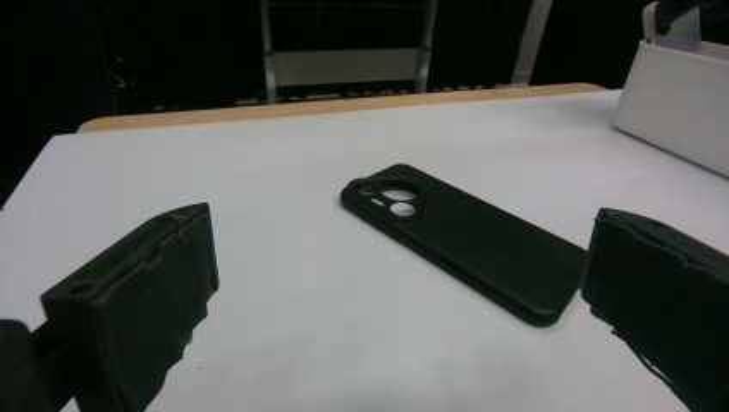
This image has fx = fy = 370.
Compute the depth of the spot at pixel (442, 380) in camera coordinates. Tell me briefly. Around 6.7 inches.
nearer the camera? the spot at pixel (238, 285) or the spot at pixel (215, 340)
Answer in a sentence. It's the spot at pixel (215, 340).
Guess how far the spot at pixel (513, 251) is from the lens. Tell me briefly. Somewhere near 9.1 inches.
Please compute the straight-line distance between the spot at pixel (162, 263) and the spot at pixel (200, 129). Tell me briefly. Close to 13.6 inches.
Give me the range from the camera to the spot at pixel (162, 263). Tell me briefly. Maybe 2.8 inches.
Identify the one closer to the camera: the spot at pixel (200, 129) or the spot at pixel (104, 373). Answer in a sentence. The spot at pixel (104, 373) is closest.
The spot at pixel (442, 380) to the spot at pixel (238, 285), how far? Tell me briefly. About 4.7 inches.
